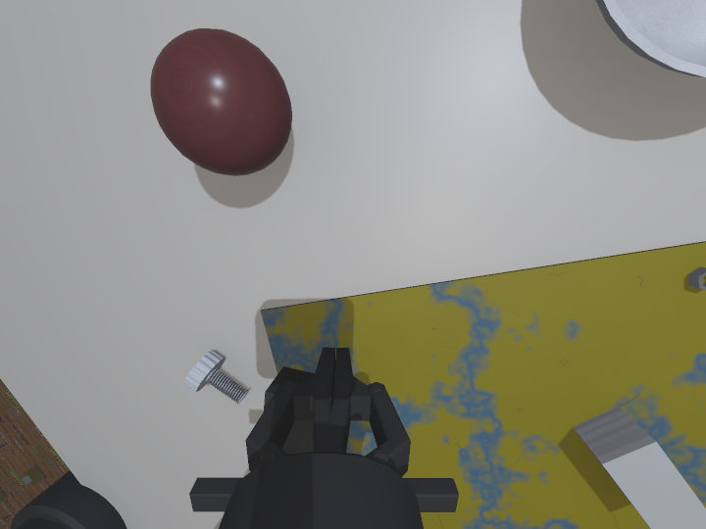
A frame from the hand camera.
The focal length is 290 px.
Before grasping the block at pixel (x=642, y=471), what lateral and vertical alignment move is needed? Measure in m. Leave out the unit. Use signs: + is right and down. (+0.145, +0.030)
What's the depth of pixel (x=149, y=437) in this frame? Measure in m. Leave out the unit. 0.215
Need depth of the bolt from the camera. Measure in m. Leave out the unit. 0.176
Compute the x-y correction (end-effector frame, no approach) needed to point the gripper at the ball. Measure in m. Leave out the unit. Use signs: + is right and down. (-0.038, -0.127)
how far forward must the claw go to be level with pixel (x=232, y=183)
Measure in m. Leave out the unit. 0.030
